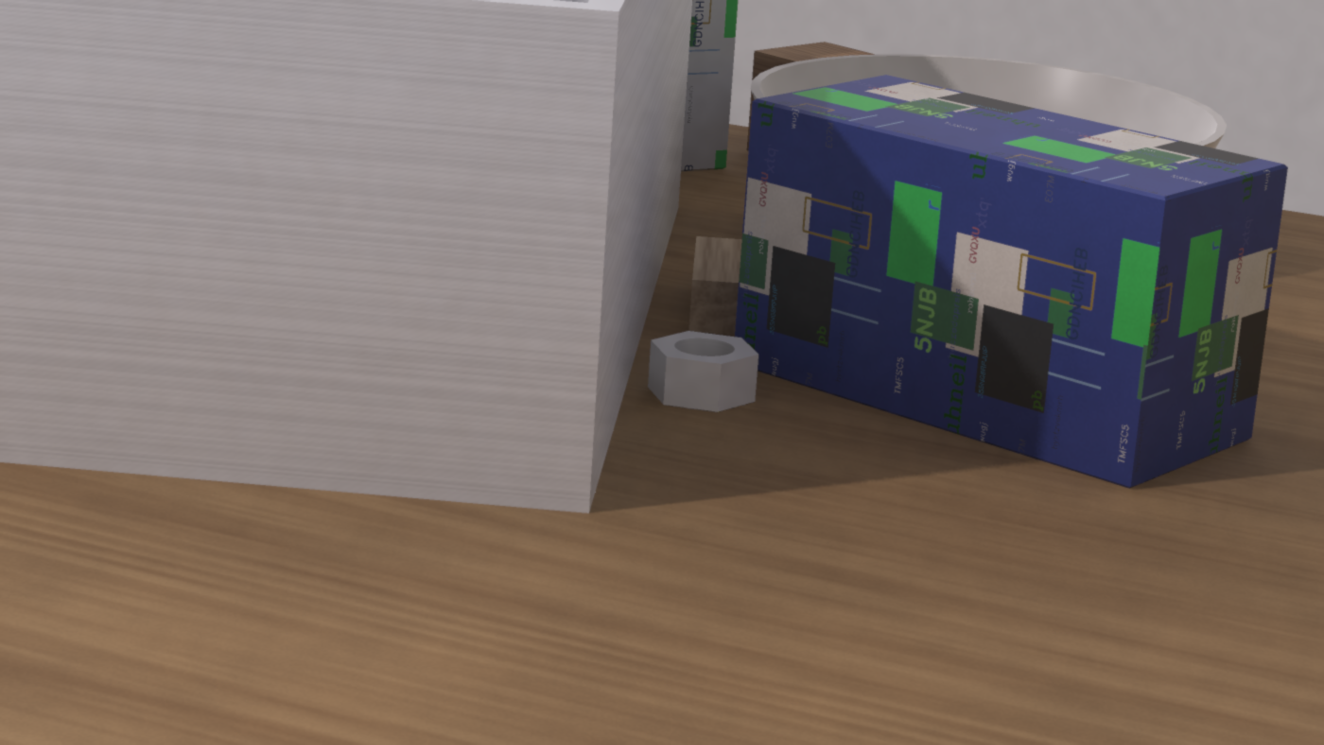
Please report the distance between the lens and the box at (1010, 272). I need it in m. I'd estimate 0.720m.
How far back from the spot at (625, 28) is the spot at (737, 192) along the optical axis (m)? 0.324m farther.
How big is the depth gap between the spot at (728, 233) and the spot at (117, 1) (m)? It's 0.285m farther away.
